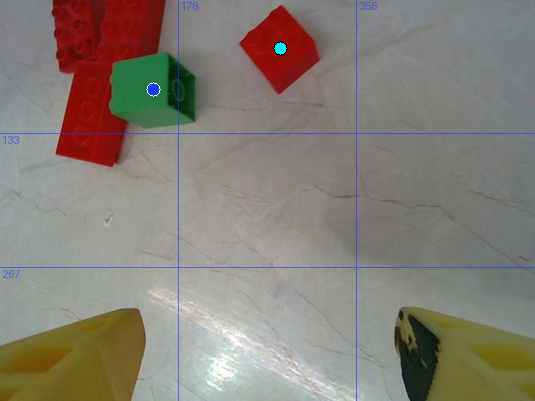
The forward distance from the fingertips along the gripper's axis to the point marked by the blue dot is 4.9in.
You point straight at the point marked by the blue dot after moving 2.5in to the left and 1.9in up.
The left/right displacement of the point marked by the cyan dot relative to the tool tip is 0.3in to the right.
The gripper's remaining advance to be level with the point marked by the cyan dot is 5.0in.
